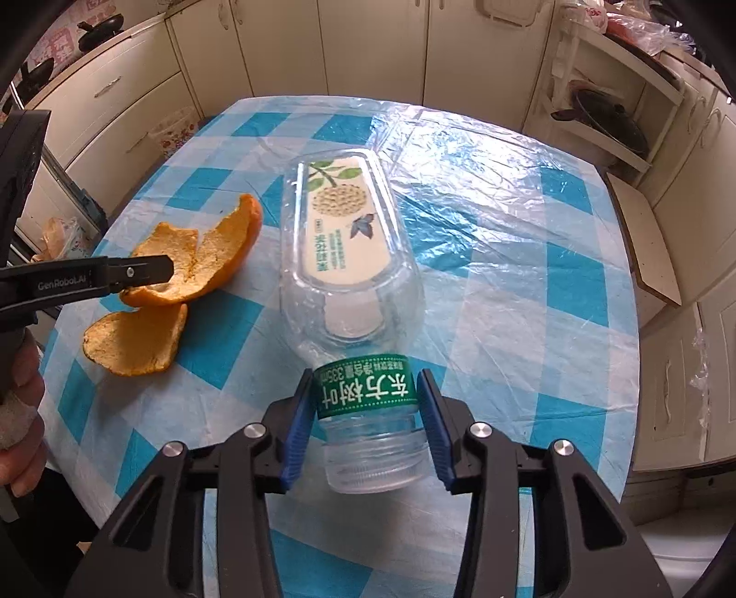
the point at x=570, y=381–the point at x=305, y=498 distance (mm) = 155
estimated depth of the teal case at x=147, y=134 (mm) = Not found
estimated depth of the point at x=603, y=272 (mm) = 159
